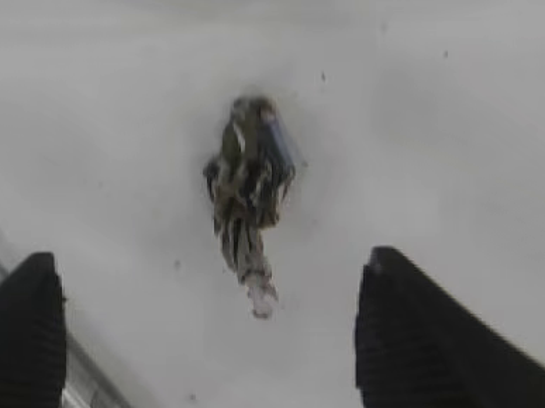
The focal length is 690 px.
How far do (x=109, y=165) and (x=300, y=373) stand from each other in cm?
8.7

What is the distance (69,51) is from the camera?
0.19 m

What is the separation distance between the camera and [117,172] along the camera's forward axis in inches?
7.96

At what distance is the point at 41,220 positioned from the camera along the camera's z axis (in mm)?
206

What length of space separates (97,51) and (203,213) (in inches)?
2.23

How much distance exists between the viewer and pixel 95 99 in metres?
0.20

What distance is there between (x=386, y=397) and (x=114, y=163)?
118 mm

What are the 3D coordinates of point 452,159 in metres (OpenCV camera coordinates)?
(0.051, -0.013, 0.202)

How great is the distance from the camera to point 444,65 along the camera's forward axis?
19.3 centimetres

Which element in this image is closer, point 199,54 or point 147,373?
point 199,54

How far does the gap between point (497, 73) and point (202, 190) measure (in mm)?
89

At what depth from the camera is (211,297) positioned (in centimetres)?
21.4

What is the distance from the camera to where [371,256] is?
0.688 ft

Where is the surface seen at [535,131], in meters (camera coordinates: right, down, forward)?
(0.073, -0.021, 0.199)

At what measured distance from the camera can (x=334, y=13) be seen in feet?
0.62

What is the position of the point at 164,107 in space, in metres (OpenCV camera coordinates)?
(-0.031, -0.028, 0.196)

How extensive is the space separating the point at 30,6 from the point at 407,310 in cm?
14.2

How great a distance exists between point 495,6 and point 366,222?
0.07 m

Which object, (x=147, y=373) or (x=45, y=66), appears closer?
(x=45, y=66)

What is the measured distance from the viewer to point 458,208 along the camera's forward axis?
8.11 inches

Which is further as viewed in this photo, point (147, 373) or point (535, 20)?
point (147, 373)
